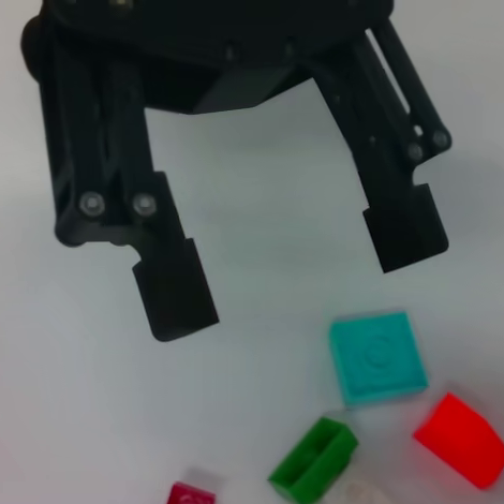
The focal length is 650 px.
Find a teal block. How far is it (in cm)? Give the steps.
Position in the image: (376, 357)
Edge pixels: (367, 317), (387, 399)
Apparent size = √((387 - 367)² + (399 - 317)²) = 84 px
True size ≈ 3.3 cm
Depth = focal length · true size / apparent size = 650 · 3.3 / 84 = 25.5 cm
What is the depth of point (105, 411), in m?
0.246
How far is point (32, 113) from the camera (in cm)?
30.8
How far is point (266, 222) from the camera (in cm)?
28.9
